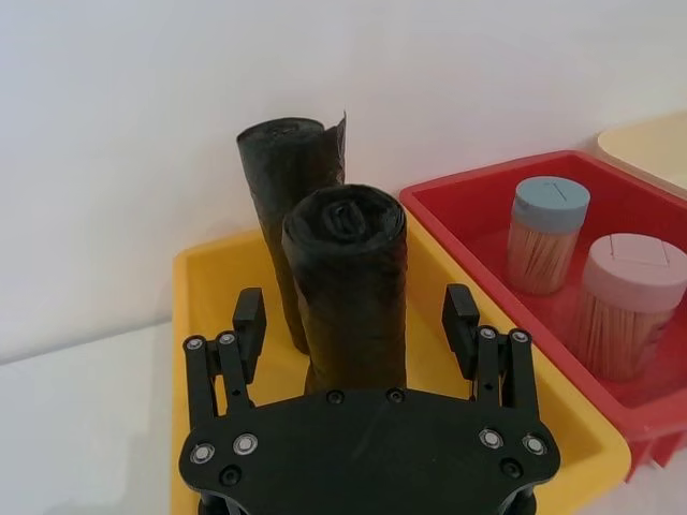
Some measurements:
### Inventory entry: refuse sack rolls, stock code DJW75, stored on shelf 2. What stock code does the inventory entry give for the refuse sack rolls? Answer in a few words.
DJW75

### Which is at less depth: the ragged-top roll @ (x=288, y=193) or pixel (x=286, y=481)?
pixel (x=286, y=481)

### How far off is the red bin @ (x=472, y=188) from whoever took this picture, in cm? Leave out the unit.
38.6

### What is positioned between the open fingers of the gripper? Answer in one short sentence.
A black roll is between the gripper's fingers.

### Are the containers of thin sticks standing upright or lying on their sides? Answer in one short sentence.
They are standing upright.

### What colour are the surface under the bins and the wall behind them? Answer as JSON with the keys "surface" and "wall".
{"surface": "white", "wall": "white"}

